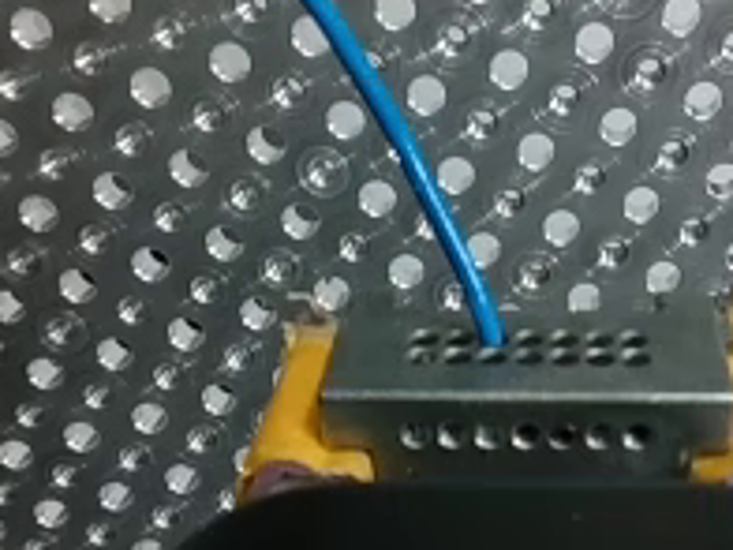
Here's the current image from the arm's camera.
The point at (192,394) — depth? About 12.0 inches.
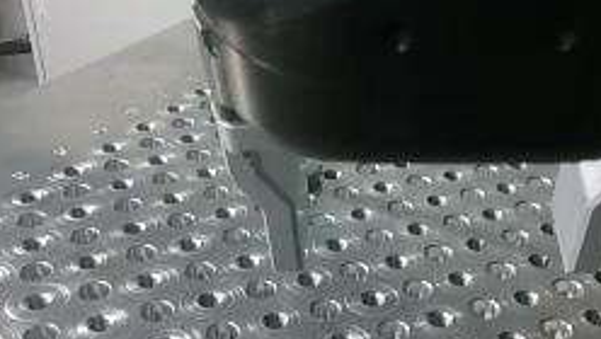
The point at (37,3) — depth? About 66.0 inches.
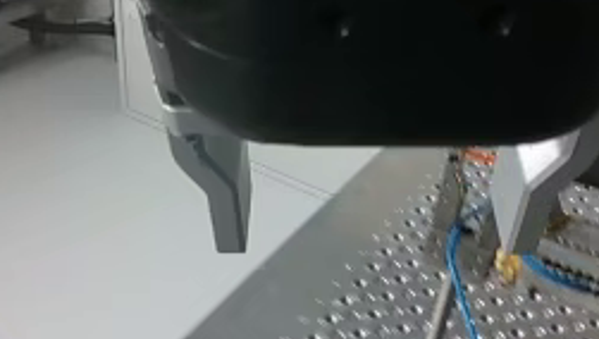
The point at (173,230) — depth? About 62.3 inches.
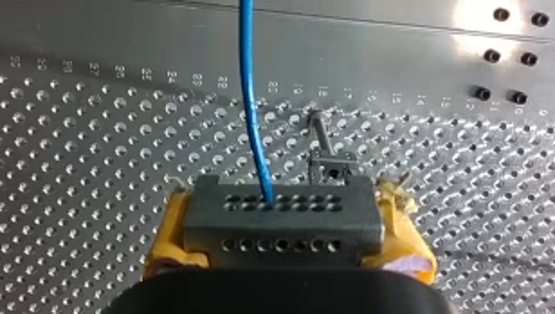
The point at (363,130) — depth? About 17.5 inches.
